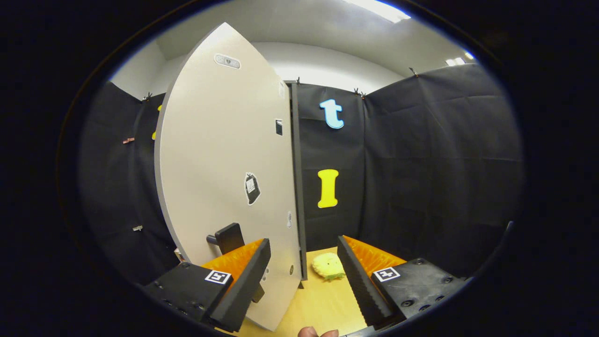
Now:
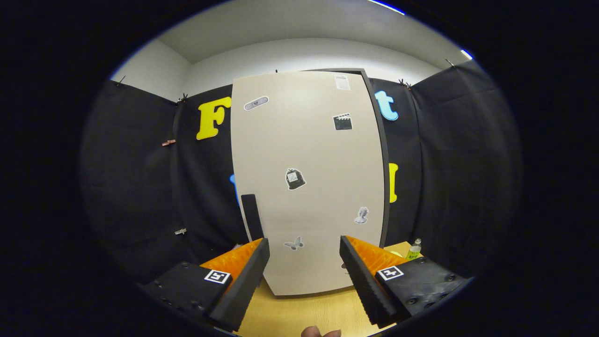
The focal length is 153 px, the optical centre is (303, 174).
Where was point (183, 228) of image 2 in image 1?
[140, 225]
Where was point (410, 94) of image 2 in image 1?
[362, 103]
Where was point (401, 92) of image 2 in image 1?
[353, 101]
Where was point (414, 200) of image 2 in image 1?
[357, 205]
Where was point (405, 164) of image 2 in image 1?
[347, 171]
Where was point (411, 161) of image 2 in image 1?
[354, 168]
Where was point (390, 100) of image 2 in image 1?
[338, 108]
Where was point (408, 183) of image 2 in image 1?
[350, 189]
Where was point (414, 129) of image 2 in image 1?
[359, 137]
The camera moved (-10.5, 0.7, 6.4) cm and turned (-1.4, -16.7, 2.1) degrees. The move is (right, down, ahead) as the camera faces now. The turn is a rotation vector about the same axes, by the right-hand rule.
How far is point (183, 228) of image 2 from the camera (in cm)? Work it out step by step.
Match in image 1: (140, 225)
Lens distortion: too large to triangulate
Depth by eye: about 70.8 cm
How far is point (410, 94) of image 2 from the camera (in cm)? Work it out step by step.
Match in image 1: (362, 103)
Lens distortion: too large to triangulate
Depth by eye: about 92.9 cm
